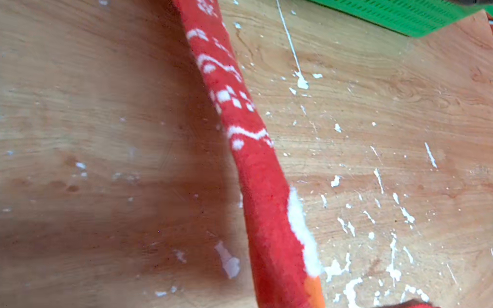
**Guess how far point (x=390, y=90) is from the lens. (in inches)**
roughly 12.4 inches

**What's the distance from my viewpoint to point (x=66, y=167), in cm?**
roughly 16.0 centimeters

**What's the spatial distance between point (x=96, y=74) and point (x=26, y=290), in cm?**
roughly 9.4 centimeters

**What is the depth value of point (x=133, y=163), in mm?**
roughly 173 millimeters

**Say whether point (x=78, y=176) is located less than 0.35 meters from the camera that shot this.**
yes

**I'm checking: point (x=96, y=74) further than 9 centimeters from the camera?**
yes

